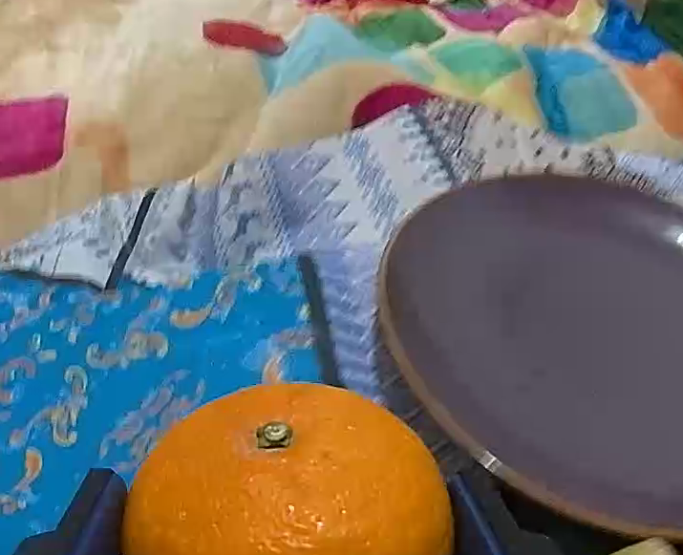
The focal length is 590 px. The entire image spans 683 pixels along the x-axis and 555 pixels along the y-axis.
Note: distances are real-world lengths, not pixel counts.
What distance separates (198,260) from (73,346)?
169 millimetres

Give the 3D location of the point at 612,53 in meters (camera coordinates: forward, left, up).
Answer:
(0.587, -0.312, 0.259)

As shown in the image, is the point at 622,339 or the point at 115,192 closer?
the point at 622,339

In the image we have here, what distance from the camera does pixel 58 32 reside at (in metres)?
0.52

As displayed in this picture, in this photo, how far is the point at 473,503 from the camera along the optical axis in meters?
0.10

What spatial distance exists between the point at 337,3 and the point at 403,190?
0.50 metres

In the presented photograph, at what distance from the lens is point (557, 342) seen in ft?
0.70

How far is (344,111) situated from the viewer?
1.305ft

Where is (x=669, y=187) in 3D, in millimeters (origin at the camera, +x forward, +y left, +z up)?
(473, -299, 86)

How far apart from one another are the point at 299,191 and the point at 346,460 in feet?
0.97

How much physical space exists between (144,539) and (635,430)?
0.17 meters

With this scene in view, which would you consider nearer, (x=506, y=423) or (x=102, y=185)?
(x=506, y=423)

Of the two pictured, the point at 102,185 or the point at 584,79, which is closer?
the point at 102,185

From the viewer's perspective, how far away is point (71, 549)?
7.8 centimetres

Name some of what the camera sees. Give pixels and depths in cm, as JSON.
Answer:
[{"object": "colourful blanket", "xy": [288, 75], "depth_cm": 43.8}, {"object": "purple plate", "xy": [593, 352], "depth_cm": 21.0}]

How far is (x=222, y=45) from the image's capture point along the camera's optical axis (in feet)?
1.59

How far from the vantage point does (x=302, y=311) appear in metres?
0.23

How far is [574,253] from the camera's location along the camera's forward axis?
25.3 centimetres
